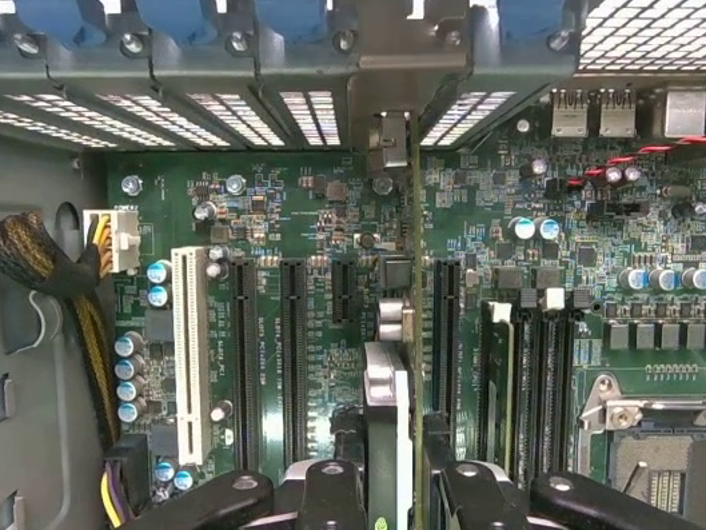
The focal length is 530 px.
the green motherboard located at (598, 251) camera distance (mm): 212
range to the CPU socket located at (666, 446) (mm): 216
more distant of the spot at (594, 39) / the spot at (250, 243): spot at (250, 243)
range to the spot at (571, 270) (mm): 213
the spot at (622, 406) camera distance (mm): 214
